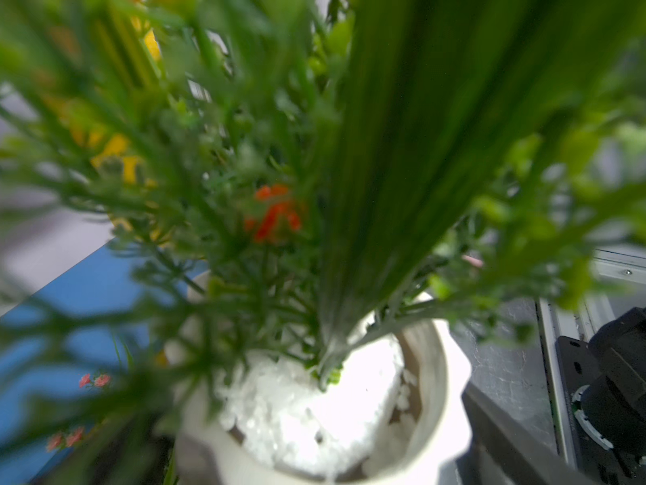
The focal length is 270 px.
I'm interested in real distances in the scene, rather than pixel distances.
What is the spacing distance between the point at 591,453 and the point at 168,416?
412 millimetres

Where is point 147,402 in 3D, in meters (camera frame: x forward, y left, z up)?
(0.072, 0.049, -0.041)

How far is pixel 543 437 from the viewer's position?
0.314 m

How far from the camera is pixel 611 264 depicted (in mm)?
498

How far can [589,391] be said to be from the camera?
1.018ft

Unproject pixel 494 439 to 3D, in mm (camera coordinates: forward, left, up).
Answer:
(74, -44, -48)

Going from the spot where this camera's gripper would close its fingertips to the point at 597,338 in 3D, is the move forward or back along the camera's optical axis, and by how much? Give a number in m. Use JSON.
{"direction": "forward", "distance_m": 0.171}

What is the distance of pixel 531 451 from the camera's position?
0.216 feet

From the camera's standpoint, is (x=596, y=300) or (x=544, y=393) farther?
(x=596, y=300)

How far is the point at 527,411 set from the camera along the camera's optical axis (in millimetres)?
334

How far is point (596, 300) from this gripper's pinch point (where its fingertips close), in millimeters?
539

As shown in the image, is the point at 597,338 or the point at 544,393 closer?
the point at 597,338

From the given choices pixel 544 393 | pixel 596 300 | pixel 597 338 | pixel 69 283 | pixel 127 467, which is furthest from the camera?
pixel 596 300

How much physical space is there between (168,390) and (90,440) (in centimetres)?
2.0

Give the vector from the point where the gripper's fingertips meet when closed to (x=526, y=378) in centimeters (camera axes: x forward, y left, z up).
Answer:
(26.6, -26.0, -10.9)

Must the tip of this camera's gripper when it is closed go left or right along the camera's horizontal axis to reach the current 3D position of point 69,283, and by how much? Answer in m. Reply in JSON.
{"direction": "left", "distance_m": 0.309}

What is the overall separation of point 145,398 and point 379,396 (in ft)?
0.211

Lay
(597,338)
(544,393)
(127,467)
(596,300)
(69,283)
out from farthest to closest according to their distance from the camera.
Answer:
(596,300), (544,393), (69,283), (597,338), (127,467)

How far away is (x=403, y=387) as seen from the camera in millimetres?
82

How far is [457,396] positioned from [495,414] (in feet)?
0.037

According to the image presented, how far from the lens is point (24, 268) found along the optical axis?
41.8 cm

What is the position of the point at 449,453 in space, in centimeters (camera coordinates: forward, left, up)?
(6.7, -3.0, -4.7)

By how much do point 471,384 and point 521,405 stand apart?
341 millimetres

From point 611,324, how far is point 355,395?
1.009ft

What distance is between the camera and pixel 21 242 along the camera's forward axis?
1.338ft

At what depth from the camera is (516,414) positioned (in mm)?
331
